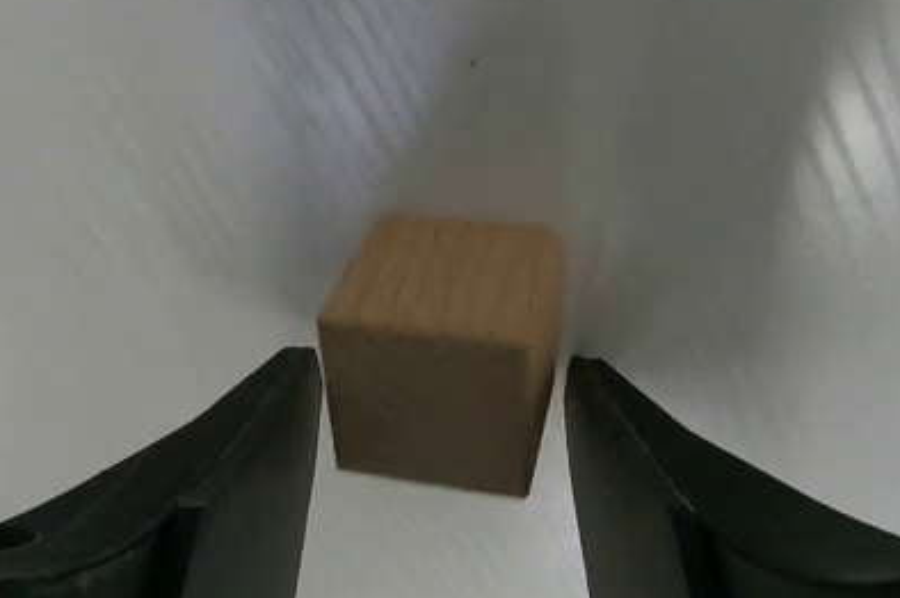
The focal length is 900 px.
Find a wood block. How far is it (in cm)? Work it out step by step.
Pixel: (442, 318)
Edge pixels: (417, 479), (454, 221)
Span in the image = √((454 - 417)² + (479 - 221)²) = 261 px
Real span ≈ 3.9 cm
Distance from the camera = focal length × real span / span in the image = 900 × 3.9 / 261 = 13.4 cm
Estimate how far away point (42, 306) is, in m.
0.173
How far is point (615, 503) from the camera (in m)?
0.105
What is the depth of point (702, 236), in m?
0.133
